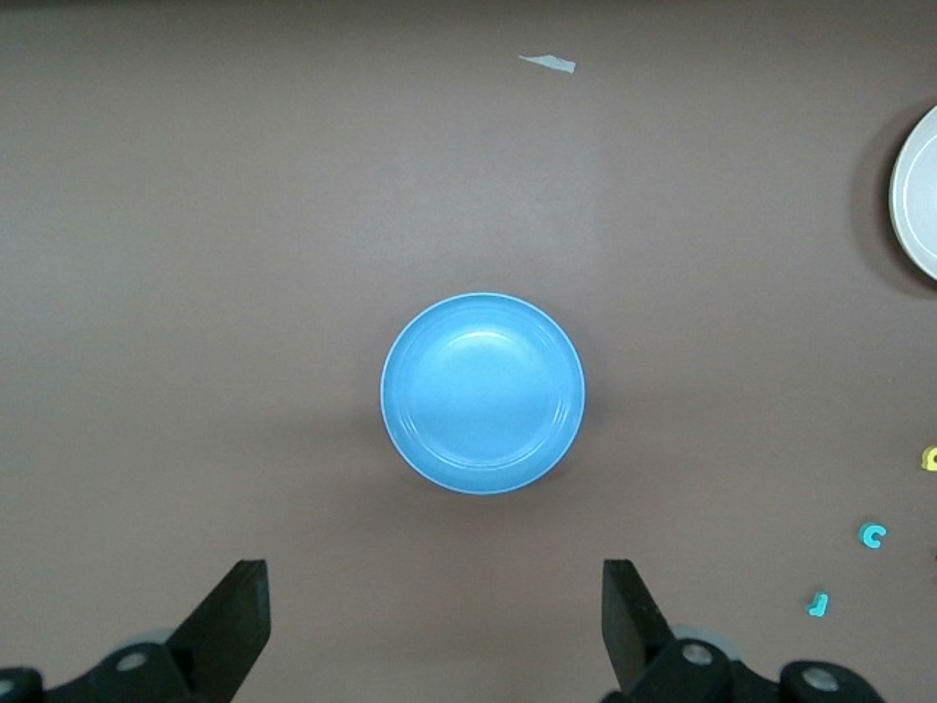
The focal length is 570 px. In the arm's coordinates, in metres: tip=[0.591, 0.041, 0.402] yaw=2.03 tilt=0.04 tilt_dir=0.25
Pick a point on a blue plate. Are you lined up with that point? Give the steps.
Blue plate: pixel (483, 384)
Going straight down, the gripper lands at: (466, 369)
Error right in the image ≈ 0.017 m
Error up in the image ≈ -0.015 m
Image right, in the arm's axes = (cos(yaw), sin(yaw)) = (cos(2.03), sin(2.03)) = (-0.443, 0.896)
Image up, in the arm's axes = (-sin(yaw), cos(yaw)) = (-0.896, -0.443)
Move = error right × image right + error up × image up = 0.017 × (-0.443, 0.896) + (-0.015) × (-0.896, -0.443) = (0.006, 0.022) m
Goal = tip + move = (0.591, 0.041) + (0.006, 0.022) = (0.597, 0.063) m
Distance to move = √(0.006² + 0.022²) = 0.023 m
Lined up (within 0.02 m)? 0.023 ≥ 0.02, so no
